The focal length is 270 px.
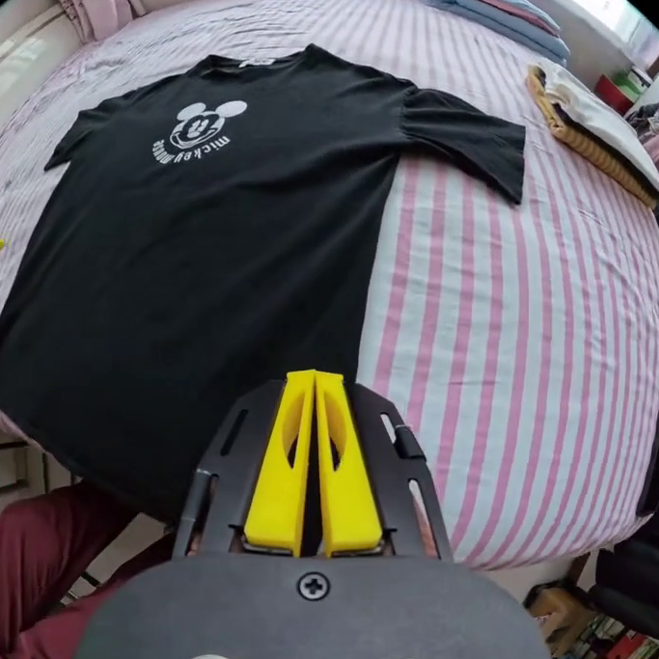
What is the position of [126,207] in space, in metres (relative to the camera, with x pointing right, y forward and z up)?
(-0.256, 0.276, 0.170)

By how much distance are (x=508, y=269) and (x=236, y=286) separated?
0.935 ft

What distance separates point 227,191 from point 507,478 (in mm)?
411

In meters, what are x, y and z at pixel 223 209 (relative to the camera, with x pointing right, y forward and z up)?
(-0.111, 0.267, 0.132)

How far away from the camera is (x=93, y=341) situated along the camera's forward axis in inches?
9.09

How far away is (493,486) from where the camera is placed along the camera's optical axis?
196mm

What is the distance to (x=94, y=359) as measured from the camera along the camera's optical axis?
0.739ft

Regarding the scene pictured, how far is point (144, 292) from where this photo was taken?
0.803ft

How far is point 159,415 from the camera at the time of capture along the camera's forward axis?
21.4 centimetres

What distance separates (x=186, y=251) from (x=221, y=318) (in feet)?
0.30

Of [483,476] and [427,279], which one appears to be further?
[427,279]

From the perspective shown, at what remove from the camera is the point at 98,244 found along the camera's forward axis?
10.40 inches

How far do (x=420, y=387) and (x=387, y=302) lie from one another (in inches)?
3.31

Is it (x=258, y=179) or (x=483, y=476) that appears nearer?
(x=483, y=476)

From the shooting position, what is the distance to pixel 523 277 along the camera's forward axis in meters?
0.26

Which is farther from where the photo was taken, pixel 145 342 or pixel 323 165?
pixel 323 165

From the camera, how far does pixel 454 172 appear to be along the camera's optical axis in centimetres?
29.6

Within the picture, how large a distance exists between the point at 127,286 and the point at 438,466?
1.191 ft

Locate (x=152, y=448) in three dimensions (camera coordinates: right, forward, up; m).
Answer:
(-0.171, 0.207, -0.108)

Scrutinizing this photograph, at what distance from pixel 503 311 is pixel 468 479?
169 mm

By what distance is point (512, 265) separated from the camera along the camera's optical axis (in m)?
0.26
